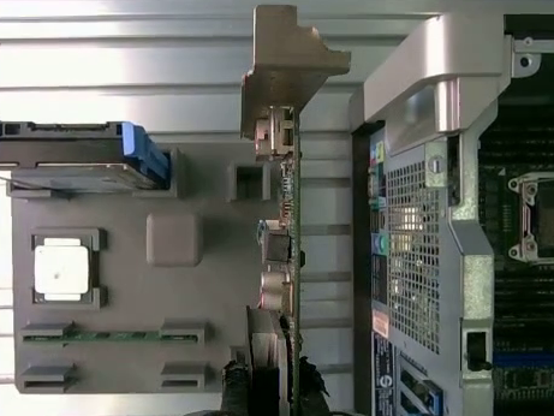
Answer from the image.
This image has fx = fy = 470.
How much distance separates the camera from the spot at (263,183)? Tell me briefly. Close to 0.36 m.
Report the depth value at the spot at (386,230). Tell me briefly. Around 0.35 m.
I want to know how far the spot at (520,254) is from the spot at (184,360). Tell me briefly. Just about 0.29 m.
